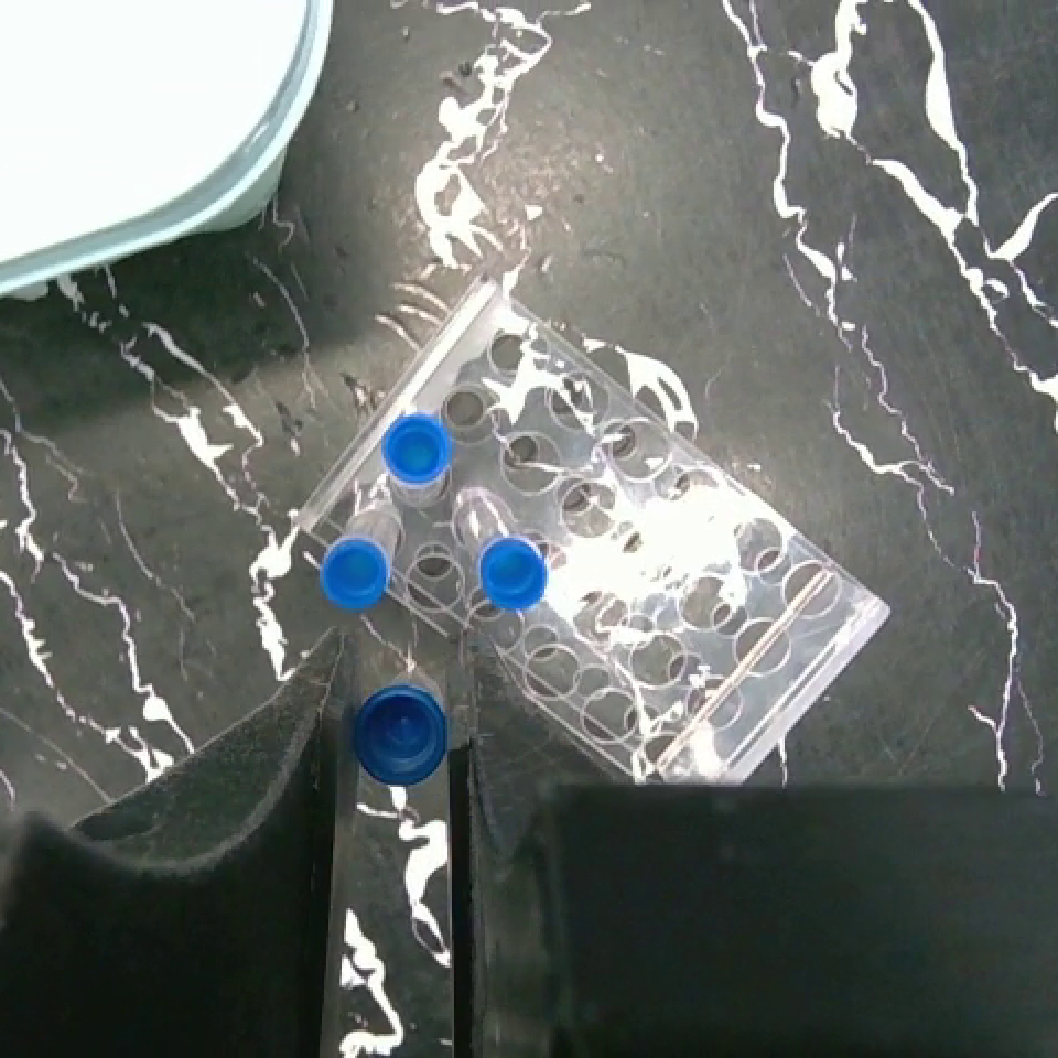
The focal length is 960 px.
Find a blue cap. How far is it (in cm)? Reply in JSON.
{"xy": [512, 571], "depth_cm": 18.7}
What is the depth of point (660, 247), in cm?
25.7
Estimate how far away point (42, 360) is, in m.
0.258
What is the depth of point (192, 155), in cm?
11.3
